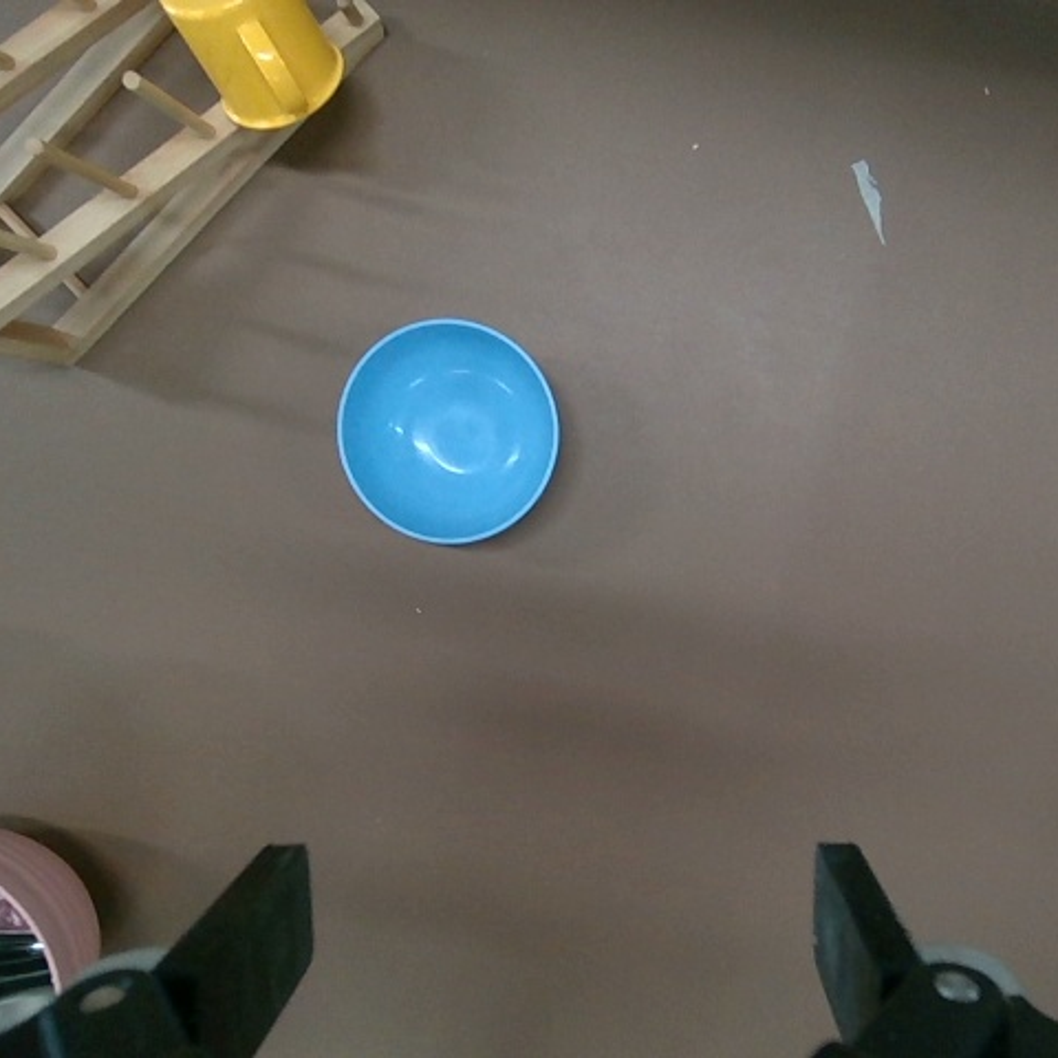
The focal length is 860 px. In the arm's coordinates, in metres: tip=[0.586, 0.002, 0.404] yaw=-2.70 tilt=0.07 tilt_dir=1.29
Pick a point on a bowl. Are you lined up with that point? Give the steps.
Bowl: at (448, 417)
Spot straight below the gripper: (635, 543)
Error right in the picture ≈ -0.119 m
Error up in the picture ≈ 0.086 m
Picture right, in the arm's axes = (cos(yaw), sin(yaw)) = (cos(-2.70), sin(-2.70)) = (-0.904, -0.427)
Picture up, in the arm's axes = (-sin(yaw), cos(yaw)) = (0.427, -0.904)
Move = error right × picture right + error up × picture up = -0.119 × (-0.904, -0.427) + 0.086 × (0.427, -0.904) = (0.144, -0.027) m
New position = tip + move = (0.586, 0.002) + (0.144, -0.027) = (0.730, -0.025) m
Distance to move = √(0.144² + (-0.027)²) = 0.147 m
Lined up (within 0.02 m)? 0.147 ≥ 0.02, so no
